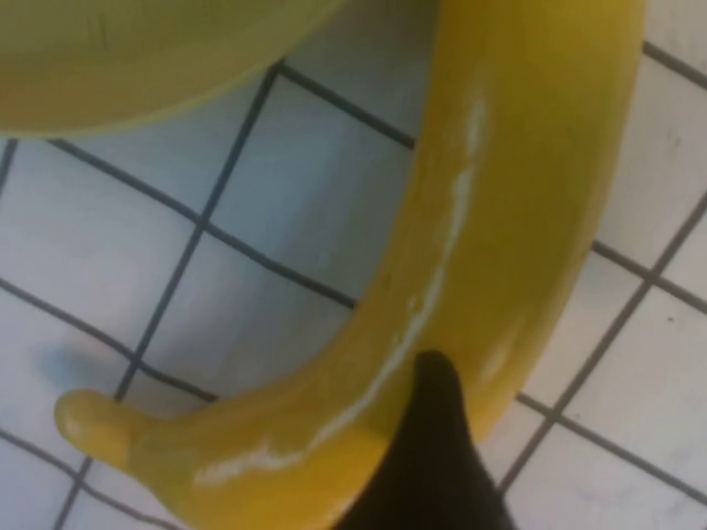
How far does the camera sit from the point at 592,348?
18.0cm

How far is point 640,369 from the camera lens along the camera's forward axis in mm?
179

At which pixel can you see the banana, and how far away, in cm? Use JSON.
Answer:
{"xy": [518, 167], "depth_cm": 12.4}

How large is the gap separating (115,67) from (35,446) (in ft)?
0.386

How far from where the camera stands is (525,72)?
0.121 m

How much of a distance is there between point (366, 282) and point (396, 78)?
0.054 m

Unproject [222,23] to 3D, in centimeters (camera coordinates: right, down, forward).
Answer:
(-3.3, -6.5, 17.1)

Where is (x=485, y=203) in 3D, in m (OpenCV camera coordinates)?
(0.025, -0.014, 0.127)

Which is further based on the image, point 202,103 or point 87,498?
point 87,498

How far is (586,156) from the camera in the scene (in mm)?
125

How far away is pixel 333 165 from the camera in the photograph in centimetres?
17.9

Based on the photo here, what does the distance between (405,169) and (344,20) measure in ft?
0.131

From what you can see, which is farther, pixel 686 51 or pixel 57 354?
pixel 57 354

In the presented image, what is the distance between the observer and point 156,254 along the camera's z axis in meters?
0.191

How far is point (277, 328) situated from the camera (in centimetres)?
19.0

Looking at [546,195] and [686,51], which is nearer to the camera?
[546,195]

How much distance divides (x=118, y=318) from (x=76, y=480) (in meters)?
0.056

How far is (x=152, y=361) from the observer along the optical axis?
198mm
